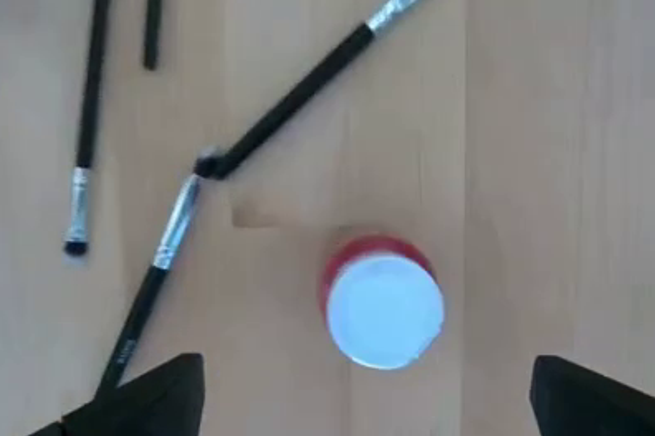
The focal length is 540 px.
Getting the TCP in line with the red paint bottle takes 0.2 centimeters right and 0.9 centimeters up.
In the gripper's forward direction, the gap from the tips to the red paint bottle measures 1.9 centimeters.
